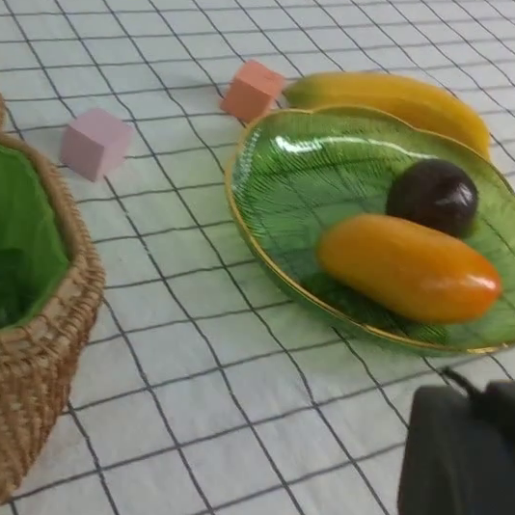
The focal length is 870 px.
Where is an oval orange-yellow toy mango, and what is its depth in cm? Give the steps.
Pixel: (403, 263)
Edge pixels: (327, 231), (491, 305)
Size in the image = sqrt((491 - 327)^2 + (305 - 231)^2) = 180 px
Physical size: about 11.2 cm
Distance from the camera = focal length * physical size / size in the image = 870 * 11.2 / 180 = 54.1 cm
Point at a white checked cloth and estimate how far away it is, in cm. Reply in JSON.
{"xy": [224, 454], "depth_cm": 49.1}
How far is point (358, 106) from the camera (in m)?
0.70
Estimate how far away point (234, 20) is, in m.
0.88
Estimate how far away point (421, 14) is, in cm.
98.0
